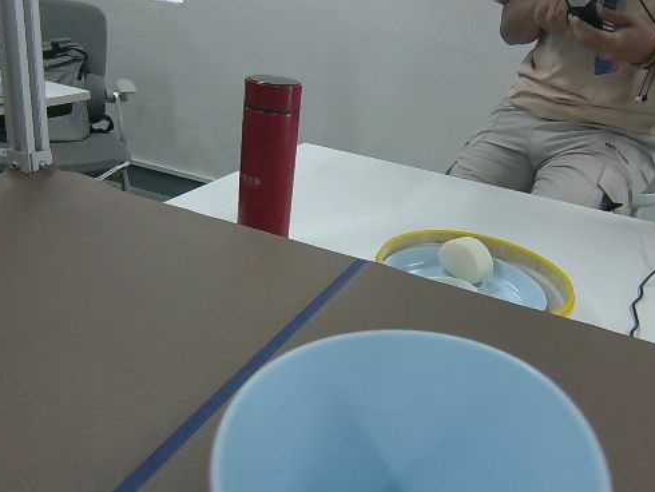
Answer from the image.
Question: What's the depth to pixel column 594, row 214 (metres)?
Answer: 1.109 meters

Question: Checking: how far is pixel column 591, row 336 from my camera right now (metres)?
Answer: 0.493 meters

Question: what is distance between pixel column 110, row 95 and pixel column 241, row 336
Answer in metres.
Answer: 2.119 meters

Question: Give the depth of pixel column 241, row 336 relative to the camera. Answer in metres.
Answer: 0.446 meters

Question: Between pixel column 340, row 191 and pixel column 110, row 95, which is further from where the shot was taken?
Answer: pixel column 110, row 95

Question: Let me know the depth of pixel column 186, row 2. Answer in metres.
Answer: 2.646 meters

Question: Along the viewing direction, how far away is pixel column 6, row 459 (metres)?
Answer: 0.323 meters

Question: If you measured straight from pixel column 594, row 214 to pixel column 6, row 459 with a ruler, what would you get (metres)?
Answer: 1.032 meters

